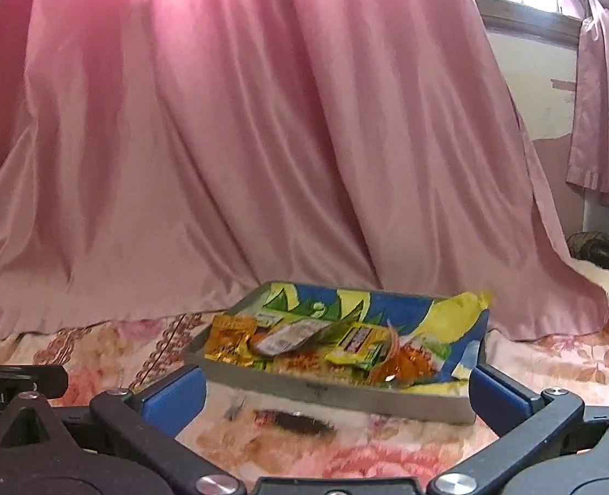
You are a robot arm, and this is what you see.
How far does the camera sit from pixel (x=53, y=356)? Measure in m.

About 0.496m.

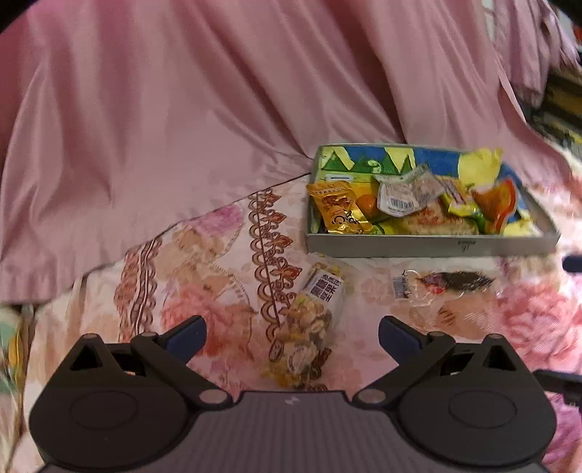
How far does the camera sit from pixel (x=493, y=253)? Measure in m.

About 0.263m.

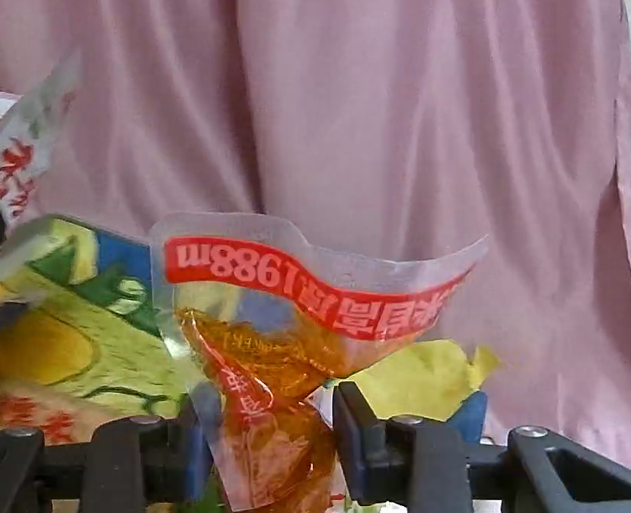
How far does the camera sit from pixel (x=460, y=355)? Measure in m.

About 0.377m.

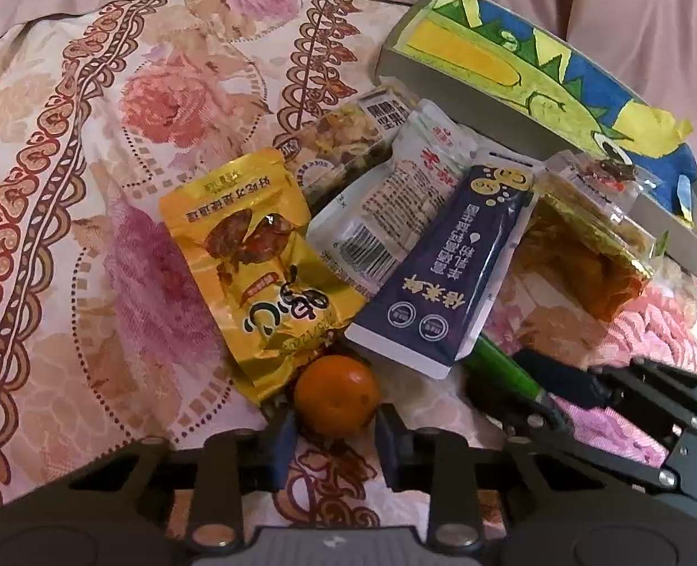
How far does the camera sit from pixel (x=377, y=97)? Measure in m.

About 0.230m.

